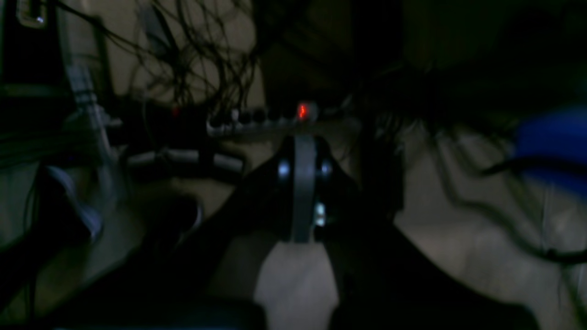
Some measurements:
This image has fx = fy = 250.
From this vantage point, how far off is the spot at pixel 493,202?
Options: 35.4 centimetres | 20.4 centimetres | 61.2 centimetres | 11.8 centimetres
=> 35.4 centimetres
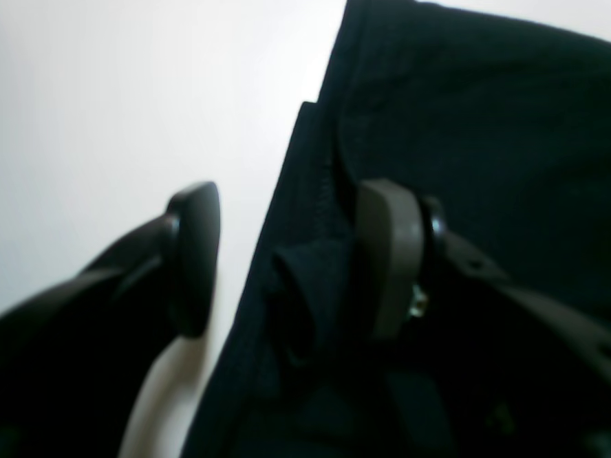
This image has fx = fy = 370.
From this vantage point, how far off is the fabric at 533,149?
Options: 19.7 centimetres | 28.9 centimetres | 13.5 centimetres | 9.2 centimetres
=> 13.5 centimetres
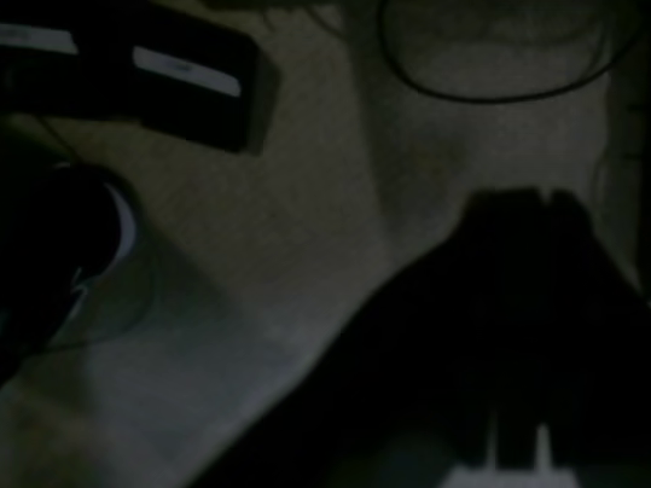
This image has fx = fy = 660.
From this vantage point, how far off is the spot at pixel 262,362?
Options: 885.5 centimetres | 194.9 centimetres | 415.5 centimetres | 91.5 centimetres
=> 91.5 centimetres
